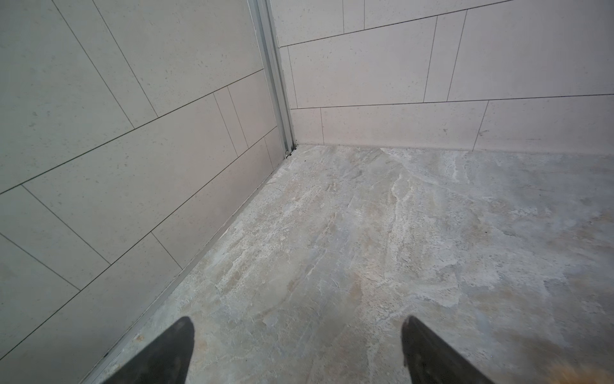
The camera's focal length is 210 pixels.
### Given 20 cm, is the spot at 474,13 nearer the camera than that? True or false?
false

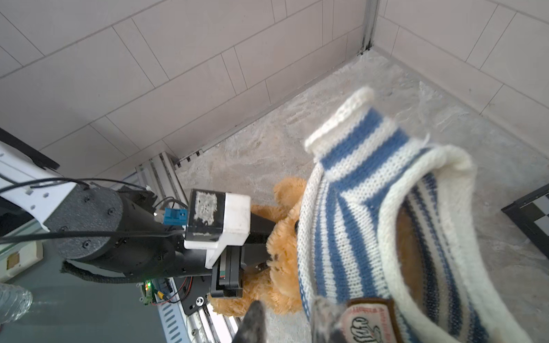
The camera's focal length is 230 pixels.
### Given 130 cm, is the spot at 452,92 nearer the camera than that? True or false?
true

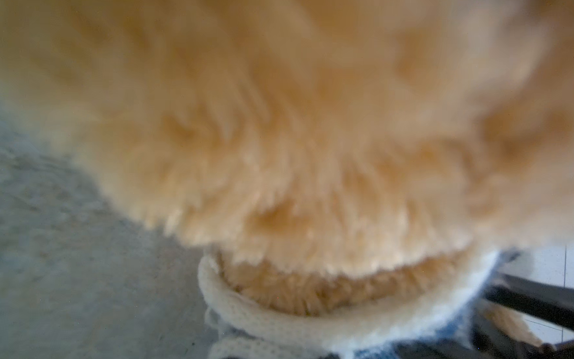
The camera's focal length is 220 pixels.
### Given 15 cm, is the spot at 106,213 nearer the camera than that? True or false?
true

